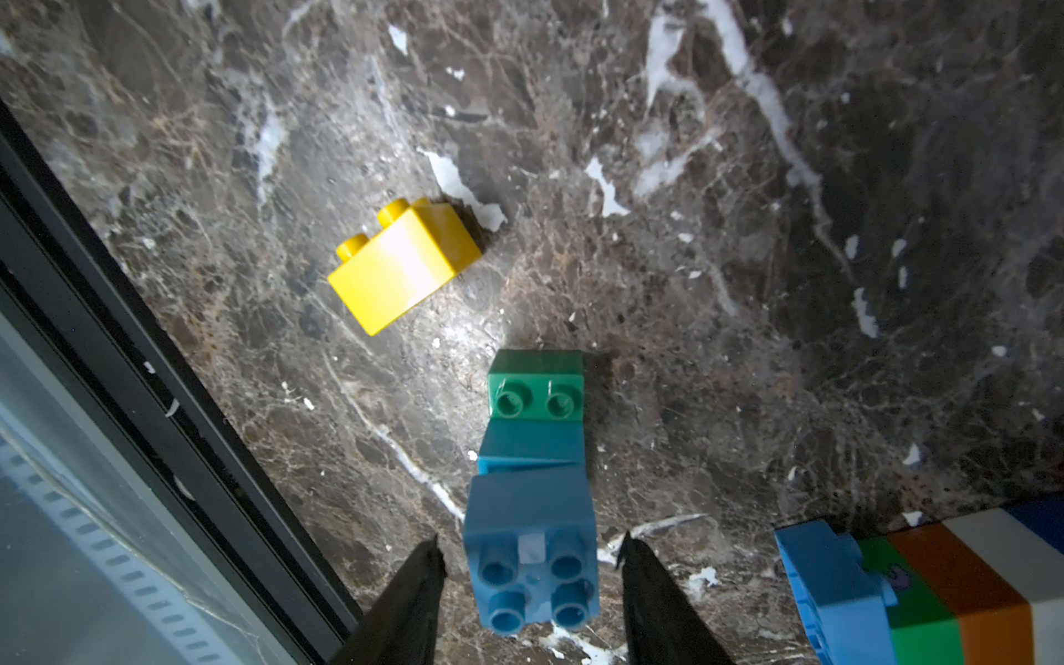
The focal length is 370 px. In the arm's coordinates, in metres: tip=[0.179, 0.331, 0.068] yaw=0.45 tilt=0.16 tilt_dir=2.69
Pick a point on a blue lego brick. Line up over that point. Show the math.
Blue lego brick: at (530, 516)
Going straight down, the gripper lands at: (529, 554)
Error right in the image ≈ 0.000 m
Error up in the image ≈ 0.014 m
Image right, in the arm's axes = (cos(yaw), sin(yaw)) = (cos(0.45), sin(0.45)) = (0.900, 0.435)
Image up, in the arm's axes = (-sin(yaw), cos(yaw)) = (-0.435, 0.900)
Move = error right · image right + error up · image up = 0.000 · (0.900, 0.435) + 0.014 · (-0.435, 0.900) = (-0.006, 0.013) m
New position = tip + move = (0.179, 0.331) + (-0.006, 0.013) = (0.173, 0.344) m
Length of the move = √((-0.006)² + 0.013²) = 0.014 m
Lined up before the move (within 0.02 m)? 0.014 < 0.02, so yes
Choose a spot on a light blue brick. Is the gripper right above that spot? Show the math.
Light blue brick: at (522, 444)
Going straight down, the gripper lands at: (529, 554)
Error right in the image ≈ -0.004 m
Error up in the image ≈ 0.015 m
Image right, in the arm's axes = (cos(yaw), sin(yaw)) = (cos(0.45), sin(0.45)) = (0.900, 0.435)
Image up, in the arm's axes = (-sin(yaw), cos(yaw)) = (-0.435, 0.900)
Move = error right · image right + error up · image up = -0.004 · (0.900, 0.435) + 0.015 · (-0.435, 0.900) = (-0.010, 0.012) m
New position = tip + move = (0.179, 0.331) + (-0.010, 0.012) = (0.169, 0.343) m
Length of the move = √((-0.010)² + 0.012²) = 0.016 m
Lined up (within 0.02 m)? 0.016 < 0.02, so yes
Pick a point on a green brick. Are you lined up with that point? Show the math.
Green brick: at (533, 379)
Going straight down, the gripper lands at: (529, 554)
Error right in the image ≈ -0.003 m
Error up in the image ≈ 0.029 m
Image right, in the arm's axes = (cos(yaw), sin(yaw)) = (cos(0.45), sin(0.45)) = (0.900, 0.435)
Image up, in the arm's axes = (-sin(yaw), cos(yaw)) = (-0.435, 0.900)
Move = error right · image right + error up · image up = -0.003 · (0.900, 0.435) + 0.029 · (-0.435, 0.900) = (-0.015, 0.025) m
New position = tip + move = (0.179, 0.331) + (-0.015, 0.025) = (0.164, 0.356) m
Length of the move = √((-0.015)² + 0.025²) = 0.029 m
Lined up (within 0.02 m)? 0.029 ≥ 0.02, so no
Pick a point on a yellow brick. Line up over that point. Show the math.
Yellow brick: at (397, 266)
Going straight down, the gripper lands at: (529, 554)
Error right in the image ≈ -0.038 m
Error up in the image ≈ 0.063 m
Image right, in the arm's axes = (cos(yaw), sin(yaw)) = (cos(0.45), sin(0.45)) = (0.900, 0.435)
Image up, in the arm's axes = (-sin(yaw), cos(yaw)) = (-0.435, 0.900)
Move = error right · image right + error up · image up = -0.038 · (0.900, 0.435) + 0.063 · (-0.435, 0.900) = (-0.062, 0.040) m
New position = tip + move = (0.179, 0.331) + (-0.062, 0.040) = (0.117, 0.371) m
Length of the move = √((-0.062)² + 0.040²) = 0.074 m
Lined up before the move (within 0.02 m)? 0.074 ≥ 0.02, so no
